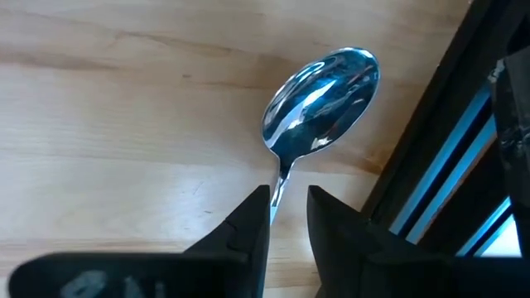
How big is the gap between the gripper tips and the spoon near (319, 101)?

Roughly 0.04 m.

